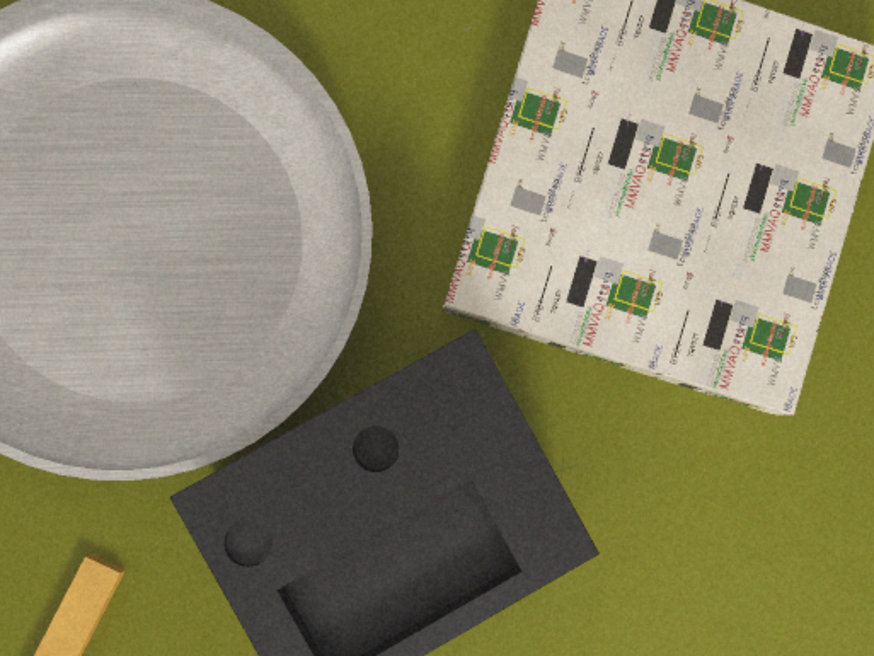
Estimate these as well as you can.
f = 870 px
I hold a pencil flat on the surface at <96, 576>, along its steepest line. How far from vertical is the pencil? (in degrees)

90 deg

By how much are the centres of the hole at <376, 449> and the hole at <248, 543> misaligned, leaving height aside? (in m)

0.05 metres

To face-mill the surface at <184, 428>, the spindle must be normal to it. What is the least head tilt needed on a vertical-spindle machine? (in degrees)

25 deg

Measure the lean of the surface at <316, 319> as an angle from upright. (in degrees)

65 deg

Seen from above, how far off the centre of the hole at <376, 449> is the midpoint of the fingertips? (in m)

0.02 metres

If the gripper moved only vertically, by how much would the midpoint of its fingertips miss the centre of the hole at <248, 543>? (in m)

0.06 metres

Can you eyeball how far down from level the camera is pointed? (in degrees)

86 deg

